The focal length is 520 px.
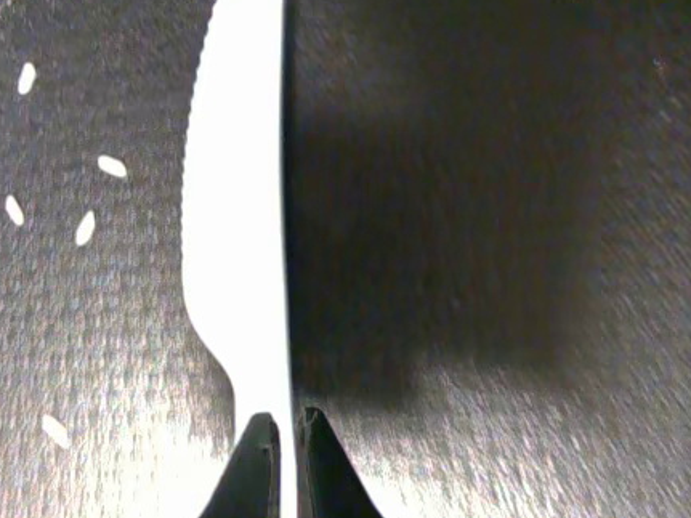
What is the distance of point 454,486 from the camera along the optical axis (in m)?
0.112

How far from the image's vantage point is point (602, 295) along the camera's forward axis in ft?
0.355

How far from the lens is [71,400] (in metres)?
0.113

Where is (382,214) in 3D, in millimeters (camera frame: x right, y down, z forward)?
(7, -9, 108)

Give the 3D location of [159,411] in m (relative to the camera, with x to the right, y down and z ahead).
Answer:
(-0.041, 0.034, 0.112)

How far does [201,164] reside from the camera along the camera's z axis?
4.27 inches

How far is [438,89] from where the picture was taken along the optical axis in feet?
0.346

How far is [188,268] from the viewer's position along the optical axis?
0.361 ft

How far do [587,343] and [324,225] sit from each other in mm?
58

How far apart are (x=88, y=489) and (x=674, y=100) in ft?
0.483

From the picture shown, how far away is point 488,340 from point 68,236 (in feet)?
0.306

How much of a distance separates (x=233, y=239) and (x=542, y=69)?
0.070 m

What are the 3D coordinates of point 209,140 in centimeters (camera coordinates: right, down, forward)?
(-2.9, -2.5, 10.8)

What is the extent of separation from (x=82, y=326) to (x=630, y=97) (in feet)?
0.402

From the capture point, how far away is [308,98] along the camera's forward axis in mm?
107

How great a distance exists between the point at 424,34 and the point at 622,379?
7.9 cm

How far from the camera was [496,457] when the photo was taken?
0.365ft

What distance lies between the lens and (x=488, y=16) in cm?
10.5
